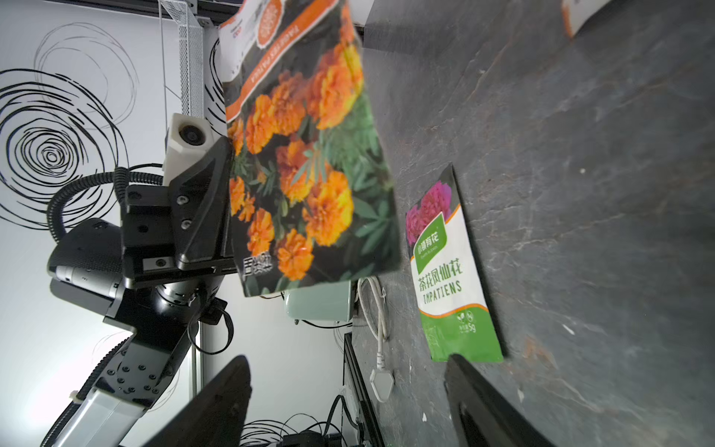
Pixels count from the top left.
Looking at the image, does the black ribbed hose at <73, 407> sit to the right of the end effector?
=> No.
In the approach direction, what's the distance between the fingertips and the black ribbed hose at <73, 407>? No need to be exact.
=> It's 0.08 metres.
